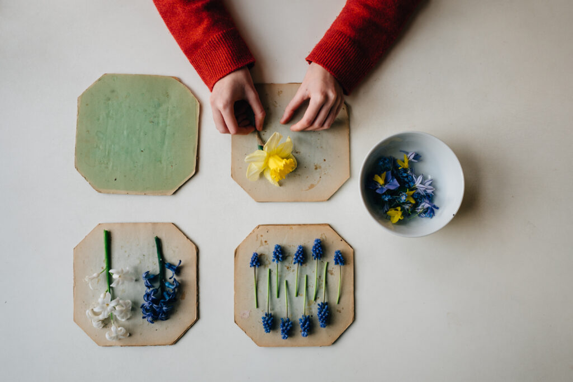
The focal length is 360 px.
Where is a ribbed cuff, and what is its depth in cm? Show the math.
Pixel: (341, 59)
Edges: (320, 39), (361, 78)
Size in pixels = √((361 - 320)² + (78 - 39)²) = 57 px
Physical size ≈ 9.3 cm
Depth = focal length × physical size / size in pixels = 360 × 9.3 / 57 = 58.7 cm
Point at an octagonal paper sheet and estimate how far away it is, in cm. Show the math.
Pixel: (139, 262)
Edges: (95, 227), (180, 336)
Size in pixels = √((180 - 95)² + (336 - 227)²) = 138 px
Physical size ≈ 23.4 cm
Depth = focal length × physical size / size in pixels = 360 × 23.4 / 138 = 61.0 cm
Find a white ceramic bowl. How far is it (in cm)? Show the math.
Pixel: (427, 166)
Edges: (405, 132), (430, 233)
Size in pixels = √((430 - 405)² + (233 - 132)²) = 104 px
Physical size ≈ 17.1 cm
Depth = focal length × physical size / size in pixels = 360 × 17.1 / 104 = 59.2 cm
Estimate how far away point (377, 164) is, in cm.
60.4
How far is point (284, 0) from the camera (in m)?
0.626
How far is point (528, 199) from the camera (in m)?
0.641
